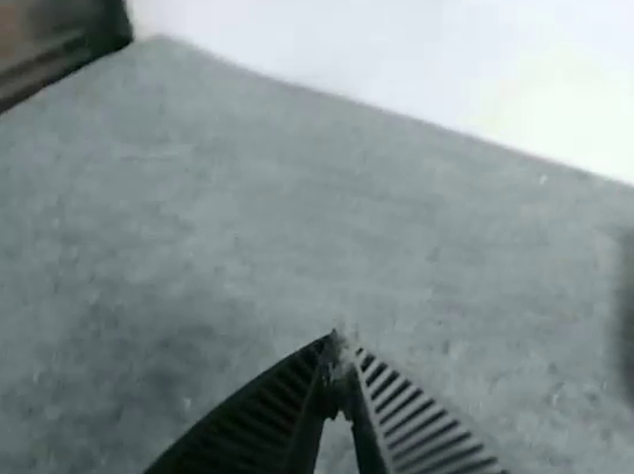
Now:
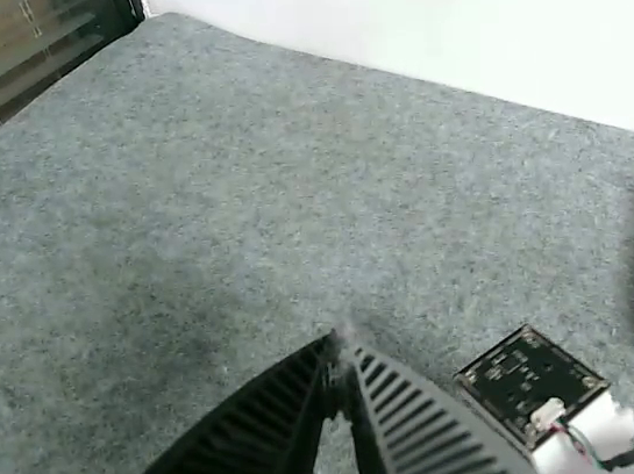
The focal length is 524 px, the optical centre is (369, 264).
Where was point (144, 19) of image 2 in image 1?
[133, 38]
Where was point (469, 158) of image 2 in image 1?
[462, 200]
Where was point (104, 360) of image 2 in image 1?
[54, 385]
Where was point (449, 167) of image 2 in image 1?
[442, 208]
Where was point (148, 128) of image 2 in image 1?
[126, 147]
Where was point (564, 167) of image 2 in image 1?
[556, 214]
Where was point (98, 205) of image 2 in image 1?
[66, 220]
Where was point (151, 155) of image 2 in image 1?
[130, 173]
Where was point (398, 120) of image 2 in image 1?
[392, 157]
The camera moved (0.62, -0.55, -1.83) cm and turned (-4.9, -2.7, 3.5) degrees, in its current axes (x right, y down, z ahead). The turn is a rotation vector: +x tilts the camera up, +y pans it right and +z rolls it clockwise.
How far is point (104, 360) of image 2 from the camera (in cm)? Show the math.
Match in image 1: (54, 385)
Lens distortion: small
Corrected for the turn = (54, 385) rotated by (4.9, 2.7, -3.5) degrees = (98, 353)
Shift in y = 353 − 360 = -7 px, too small to triangulate
Depth by eye ≈ 31.1 cm
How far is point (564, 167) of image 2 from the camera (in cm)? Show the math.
Match in image 1: (556, 214)
Lens distortion: small
Corrected for the turn = (556, 214) rotated by (4.9, 2.7, -3.5) degrees = (582, 154)
Shift in x = 582 − 564 = 18 px
Pixels from centre = 582 − 369 = 213 px
Depth = (focal length × move right − pixels from centre × move ahead) / shift = (524 × 0.62 − 213 × (-1.83)) / 18 = (324.88 − (-389.79)) / 18 = 714.67 / 18 = 39.7 cm
